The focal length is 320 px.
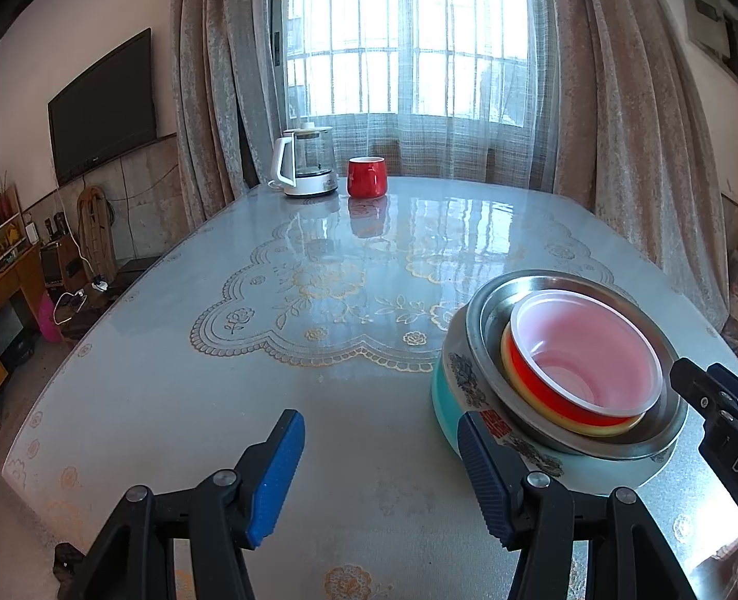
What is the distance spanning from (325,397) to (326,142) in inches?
25.33

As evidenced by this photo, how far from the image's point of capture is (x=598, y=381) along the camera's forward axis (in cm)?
18.8

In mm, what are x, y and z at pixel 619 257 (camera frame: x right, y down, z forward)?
(477, -96, 466)

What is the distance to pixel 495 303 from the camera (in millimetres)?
215

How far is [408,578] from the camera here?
12.2 cm

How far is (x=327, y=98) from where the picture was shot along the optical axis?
3.539ft

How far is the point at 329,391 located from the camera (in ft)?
0.79

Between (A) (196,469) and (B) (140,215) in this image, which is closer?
(A) (196,469)

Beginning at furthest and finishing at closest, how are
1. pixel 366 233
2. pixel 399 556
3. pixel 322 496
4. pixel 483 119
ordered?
1. pixel 483 119
2. pixel 366 233
3. pixel 322 496
4. pixel 399 556

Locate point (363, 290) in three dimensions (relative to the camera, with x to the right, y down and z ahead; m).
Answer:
(-0.006, -0.011, 0.365)

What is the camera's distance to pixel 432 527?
0.15 meters

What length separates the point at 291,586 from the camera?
11.7 centimetres

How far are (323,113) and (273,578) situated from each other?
1342 millimetres

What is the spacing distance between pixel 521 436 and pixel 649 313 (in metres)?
0.36

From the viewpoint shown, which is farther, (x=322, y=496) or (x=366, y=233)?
(x=366, y=233)

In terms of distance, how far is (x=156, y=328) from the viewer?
0.32 m

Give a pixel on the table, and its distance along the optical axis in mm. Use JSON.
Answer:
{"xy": [228, 384], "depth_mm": 247}

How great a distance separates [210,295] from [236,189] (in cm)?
83.0
